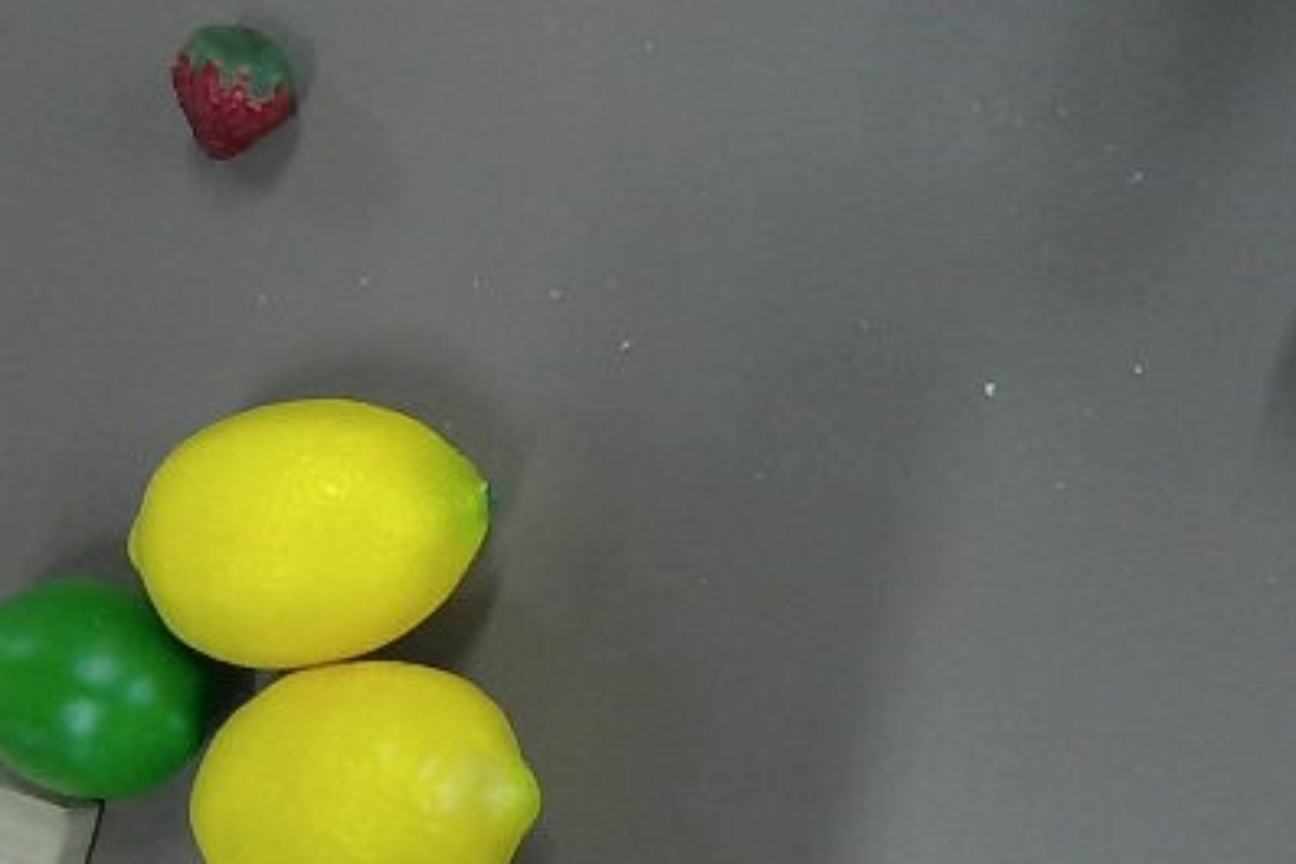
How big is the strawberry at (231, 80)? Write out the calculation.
Physical size ≈ 3.2 cm
Opposite edges: (206, 28), (260, 137)
Size in pixels = √((260 - 206)² + (137 - 28)²) = 122 px
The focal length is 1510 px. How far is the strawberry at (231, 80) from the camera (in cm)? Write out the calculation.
Depth = focal length · physical size / size in pixels = 1510 · 3.2 / 122 = 39.6 cm
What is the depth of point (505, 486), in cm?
41.1
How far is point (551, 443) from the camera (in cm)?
41.0
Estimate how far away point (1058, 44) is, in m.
0.395
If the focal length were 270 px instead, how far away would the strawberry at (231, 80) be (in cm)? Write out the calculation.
Depth = focal length · physical size / size in pixels = 270 · 3.2 / 122 = 7.1 cm
